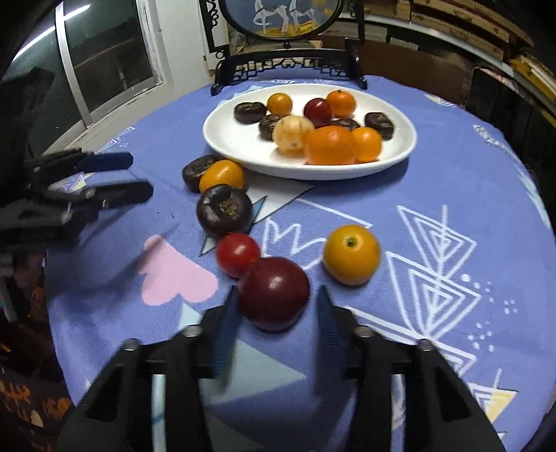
Question: What is the distance between the dark red fruit at (275,289) and the blue patterned cloth at (458,218), measured point to point? No need to be exact. Reply in plain English.
Answer: Taking depth into account, the dark red fruit at (275,289) and the blue patterned cloth at (458,218) are 184mm apart.

Question: With the gripper opened to 80mm, will the dark red fruit at (275,289) fit between the fingers?
Answer: Yes

Question: Is the dark red fruit at (275,289) nearer to the camera than the blue patterned cloth, or the other way round? Reply in plain English.
Answer: From the camera's viewpoint, the closer of the blue patterned cloth and the dark red fruit at (275,289) is the dark red fruit.

